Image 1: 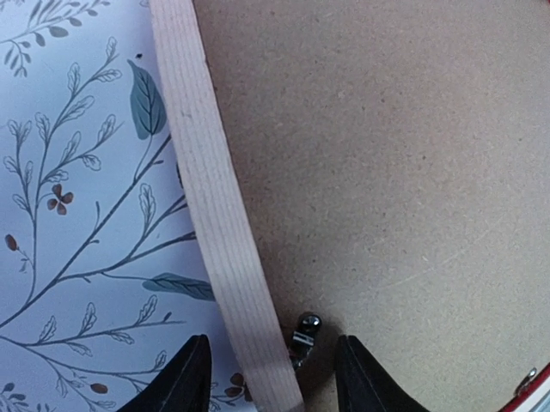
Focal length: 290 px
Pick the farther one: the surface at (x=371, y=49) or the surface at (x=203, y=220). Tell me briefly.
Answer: I think the surface at (x=371, y=49).
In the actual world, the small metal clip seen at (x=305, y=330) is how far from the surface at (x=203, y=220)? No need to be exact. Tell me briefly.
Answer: Somewhere around 55 mm.
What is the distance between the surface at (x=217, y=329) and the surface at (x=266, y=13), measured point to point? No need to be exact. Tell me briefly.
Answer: I'd say 128 mm.
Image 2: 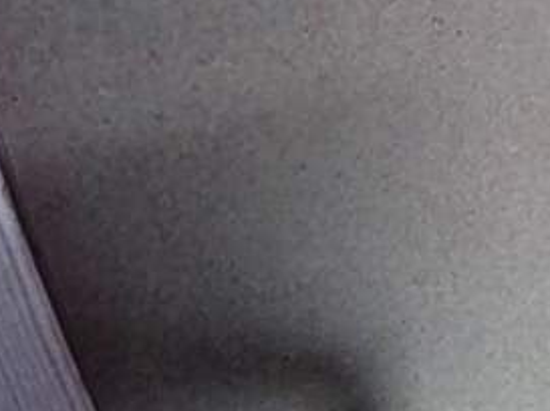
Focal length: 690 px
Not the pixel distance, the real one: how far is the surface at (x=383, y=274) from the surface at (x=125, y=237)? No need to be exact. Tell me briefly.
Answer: approx 44 mm
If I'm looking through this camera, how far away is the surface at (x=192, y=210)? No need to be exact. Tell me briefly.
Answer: 106 mm from the camera.
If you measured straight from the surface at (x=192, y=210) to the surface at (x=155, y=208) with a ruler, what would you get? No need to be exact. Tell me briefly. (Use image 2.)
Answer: Just about 6 mm.
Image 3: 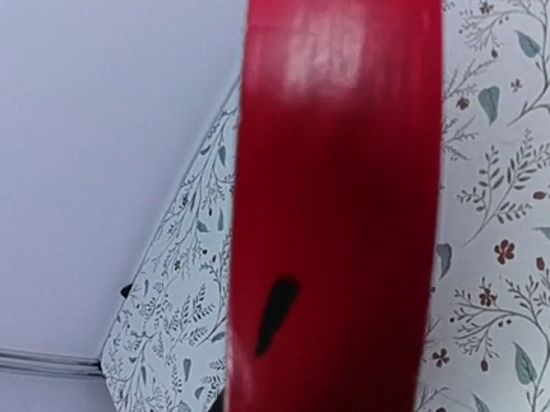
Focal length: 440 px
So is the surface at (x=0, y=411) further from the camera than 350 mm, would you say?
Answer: Yes.
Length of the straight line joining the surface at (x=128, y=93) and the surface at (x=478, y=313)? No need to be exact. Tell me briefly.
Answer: Best guess: 483 mm.
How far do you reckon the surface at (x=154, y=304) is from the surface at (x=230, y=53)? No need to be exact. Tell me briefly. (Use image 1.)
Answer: About 99 mm apart.
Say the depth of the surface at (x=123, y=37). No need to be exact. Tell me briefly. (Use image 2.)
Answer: Its depth is about 102 mm.
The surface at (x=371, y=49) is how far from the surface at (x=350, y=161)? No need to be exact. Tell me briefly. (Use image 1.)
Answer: Around 53 mm, point to point.
